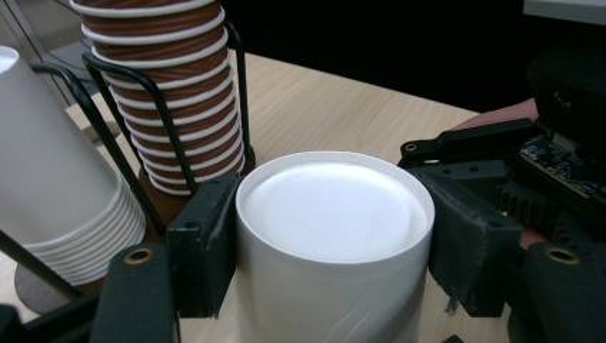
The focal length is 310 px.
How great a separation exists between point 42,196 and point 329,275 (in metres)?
0.172

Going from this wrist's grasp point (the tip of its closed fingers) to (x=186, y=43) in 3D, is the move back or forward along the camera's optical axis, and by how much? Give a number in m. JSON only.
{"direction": "forward", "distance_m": 0.071}

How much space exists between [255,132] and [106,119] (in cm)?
18.5

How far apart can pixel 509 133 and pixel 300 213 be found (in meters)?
0.114

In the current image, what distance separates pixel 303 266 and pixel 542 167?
4.10 inches

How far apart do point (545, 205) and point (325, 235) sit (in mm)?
96

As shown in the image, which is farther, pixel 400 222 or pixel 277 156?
pixel 277 156

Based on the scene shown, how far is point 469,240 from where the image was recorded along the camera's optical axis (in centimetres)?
6.7

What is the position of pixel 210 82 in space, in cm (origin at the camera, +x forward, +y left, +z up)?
(21.0, 6.2, 6.1)

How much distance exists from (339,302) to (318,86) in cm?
37.1

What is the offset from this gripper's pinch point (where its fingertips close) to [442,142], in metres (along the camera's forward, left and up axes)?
(0.033, -0.057, 0.022)

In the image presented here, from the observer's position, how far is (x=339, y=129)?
345 millimetres

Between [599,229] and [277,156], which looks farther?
[277,156]

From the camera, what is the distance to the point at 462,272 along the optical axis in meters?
0.069

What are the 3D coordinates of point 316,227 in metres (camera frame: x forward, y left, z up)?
(0.075, -0.003, -0.014)

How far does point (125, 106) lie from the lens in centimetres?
21.1

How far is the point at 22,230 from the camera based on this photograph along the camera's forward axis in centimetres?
16.6

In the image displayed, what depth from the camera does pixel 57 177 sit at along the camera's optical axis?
164 millimetres

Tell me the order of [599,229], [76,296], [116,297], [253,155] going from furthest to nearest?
1. [253,155]
2. [76,296]
3. [599,229]
4. [116,297]

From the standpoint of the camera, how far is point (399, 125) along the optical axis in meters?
0.347

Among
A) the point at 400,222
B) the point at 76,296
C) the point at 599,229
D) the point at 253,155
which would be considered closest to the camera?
the point at 400,222

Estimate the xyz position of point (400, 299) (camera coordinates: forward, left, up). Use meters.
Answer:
(0.074, -0.023, -0.031)

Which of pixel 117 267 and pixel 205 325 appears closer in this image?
pixel 117 267

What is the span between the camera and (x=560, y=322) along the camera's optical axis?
0.048m

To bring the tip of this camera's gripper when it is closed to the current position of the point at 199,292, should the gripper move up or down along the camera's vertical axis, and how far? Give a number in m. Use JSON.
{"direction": "down", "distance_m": 0.020}

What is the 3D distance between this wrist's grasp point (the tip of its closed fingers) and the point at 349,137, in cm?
22.8

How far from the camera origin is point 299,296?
69 millimetres
